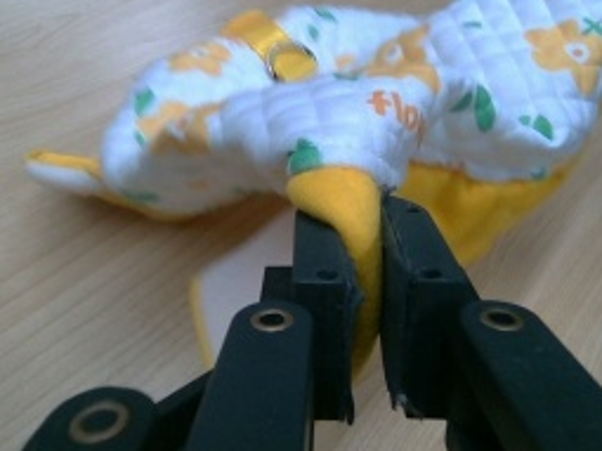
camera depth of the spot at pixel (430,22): 188 millimetres
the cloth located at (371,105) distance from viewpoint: 116 millimetres
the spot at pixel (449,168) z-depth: 170 millimetres
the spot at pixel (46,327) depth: 208 millimetres
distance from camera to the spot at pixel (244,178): 174 millimetres
